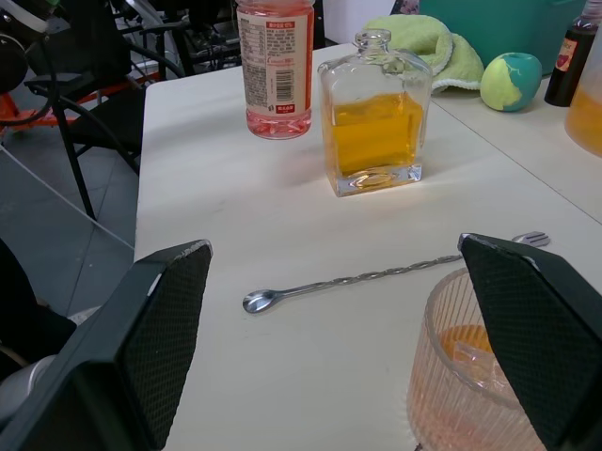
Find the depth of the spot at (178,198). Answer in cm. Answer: 38.2
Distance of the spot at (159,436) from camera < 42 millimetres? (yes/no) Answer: no
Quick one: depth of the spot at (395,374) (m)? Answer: 0.227
